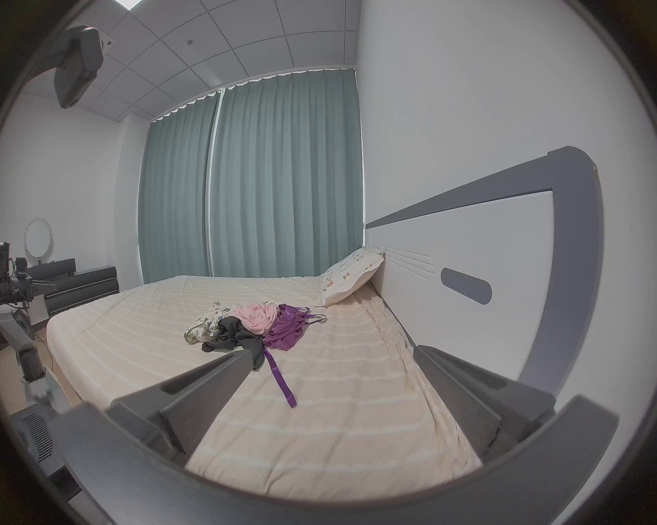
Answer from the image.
Question: What's the z-distance of the spot at pixel <472, 201> from the camera? Round it.
Answer: about 25 centimeters

Question: How far is the spot at pixel <391, 206> from me, looking through this camera? Round it.
Answer: about 78 centimeters

Question: Okay, the spot at pixel <454, 296> versus the spot at pixel <299, 199>: which one's closer to the camera?
Answer: the spot at pixel <454, 296>

Question: Depth of the spot at pixel <253, 130> from the viewer? Round it.
Answer: about 168 centimeters

Question: In three-dimensional space, how far apart are the spot at pixel <391, 206> and the spot at pixel <472, 201>? Round it.
Answer: about 55 centimeters

Question: The spot at pixel <210, 259> closer than 83 centimeters to the lens?
Answer: no

Question: From the viewpoint of this shot, is the spot at pixel <266, 120> under 80 centimeters away?
Answer: no

